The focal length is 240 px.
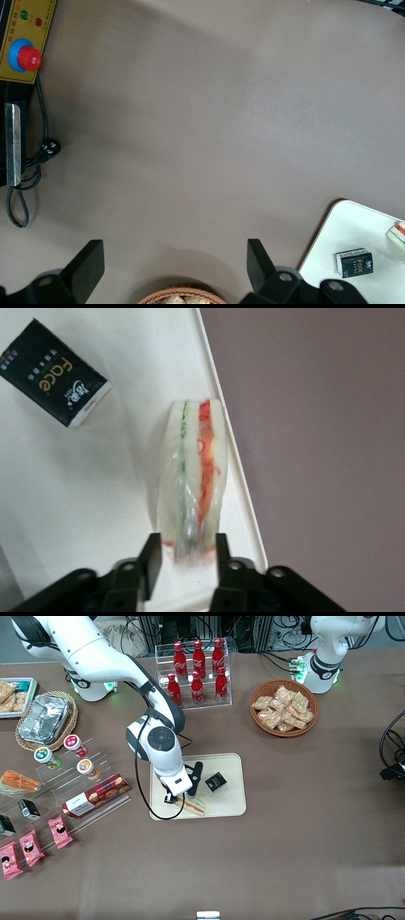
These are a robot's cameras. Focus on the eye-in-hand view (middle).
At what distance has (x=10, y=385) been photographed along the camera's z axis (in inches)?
8.70

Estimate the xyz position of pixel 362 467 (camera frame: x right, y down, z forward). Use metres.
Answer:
(0.185, 0.008, 0.284)

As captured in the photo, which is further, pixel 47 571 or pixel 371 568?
pixel 371 568

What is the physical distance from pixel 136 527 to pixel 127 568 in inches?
5.87

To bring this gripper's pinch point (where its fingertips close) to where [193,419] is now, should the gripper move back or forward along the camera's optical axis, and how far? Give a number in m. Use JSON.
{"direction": "forward", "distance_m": 0.054}

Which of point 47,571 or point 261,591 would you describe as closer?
point 261,591

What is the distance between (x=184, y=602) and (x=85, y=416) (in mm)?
221

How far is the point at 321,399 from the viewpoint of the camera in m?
0.27

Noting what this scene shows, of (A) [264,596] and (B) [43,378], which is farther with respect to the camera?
(B) [43,378]

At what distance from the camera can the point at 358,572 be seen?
300 millimetres

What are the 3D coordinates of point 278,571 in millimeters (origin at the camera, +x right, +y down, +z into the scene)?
(31, 46, 101)

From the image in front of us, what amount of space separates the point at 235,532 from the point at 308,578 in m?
0.11

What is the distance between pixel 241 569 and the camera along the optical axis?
10.4 centimetres

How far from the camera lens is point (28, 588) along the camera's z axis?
24.2cm

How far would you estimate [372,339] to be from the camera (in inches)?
10.56

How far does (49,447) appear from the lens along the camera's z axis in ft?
0.76

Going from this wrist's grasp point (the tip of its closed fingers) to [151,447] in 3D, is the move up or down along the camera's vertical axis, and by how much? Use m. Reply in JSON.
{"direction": "up", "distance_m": 0.066}

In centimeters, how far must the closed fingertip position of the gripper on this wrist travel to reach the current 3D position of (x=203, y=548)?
2.0

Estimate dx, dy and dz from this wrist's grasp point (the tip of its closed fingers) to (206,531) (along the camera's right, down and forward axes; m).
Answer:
(0.010, -0.003, 0.016)

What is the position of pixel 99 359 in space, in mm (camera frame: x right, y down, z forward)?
(-99, -96, 229)

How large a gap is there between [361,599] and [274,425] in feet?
0.82

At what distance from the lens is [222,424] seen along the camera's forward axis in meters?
0.21

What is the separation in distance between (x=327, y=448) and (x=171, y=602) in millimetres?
244

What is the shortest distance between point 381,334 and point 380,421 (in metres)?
0.10

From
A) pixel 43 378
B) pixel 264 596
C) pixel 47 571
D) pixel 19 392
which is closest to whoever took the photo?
pixel 264 596

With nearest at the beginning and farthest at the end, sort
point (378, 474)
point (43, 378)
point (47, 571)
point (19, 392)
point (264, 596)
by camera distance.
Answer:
point (264, 596) < point (43, 378) < point (19, 392) < point (47, 571) < point (378, 474)

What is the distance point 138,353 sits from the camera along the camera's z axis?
0.765 feet
